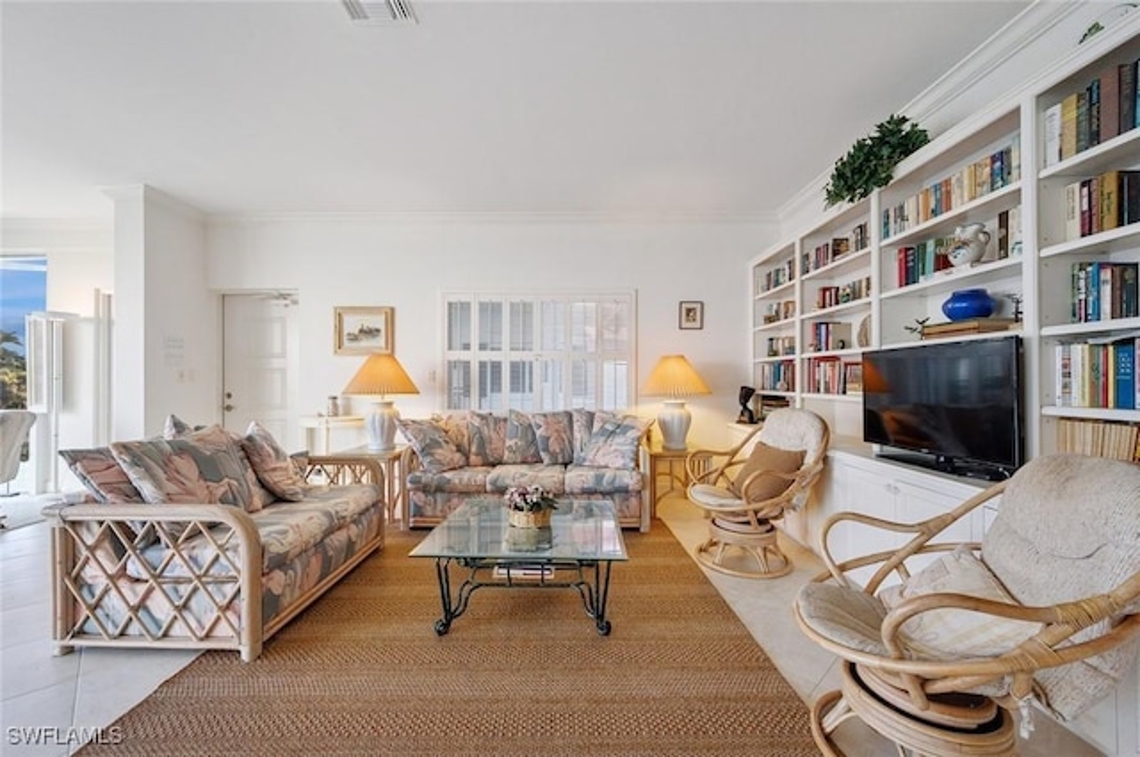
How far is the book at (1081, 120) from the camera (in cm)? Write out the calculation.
Edges: (1082, 91), (1082, 150)
Real size: about 20.8 cm
Apparent size = 150 - 91 = 59 px
Focal length: about 470 px
Depth = focal length * real size / apparent size = 470 * 20.8 / 59 = 165.7 cm
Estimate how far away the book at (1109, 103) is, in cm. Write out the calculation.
Edges: (1108, 68), (1109, 139)
Real size: about 23.5 cm
Apparent size = sqrt((1109 - 1108)^2 + (139 - 68)^2) = 71 px
Depth = focal length * real size / apparent size = 470 * 23.5 / 71 = 155.6 cm
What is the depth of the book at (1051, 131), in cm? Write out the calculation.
Edges: (1052, 105), (1052, 165)
Real size: about 21.9 cm
Apparent size = 165 - 105 = 60 px
Depth = focal length * real size / apparent size = 470 * 21.9 / 60 = 171.6 cm
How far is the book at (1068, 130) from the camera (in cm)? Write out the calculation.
Edges: (1069, 95), (1068, 157)
Real size: about 22.4 cm
Apparent size = sqrt((1069 - 1068)^2 + (157 - 95)^2) = 62 px
Depth = focal length * real size / apparent size = 470 * 22.4 / 62 = 169.8 cm
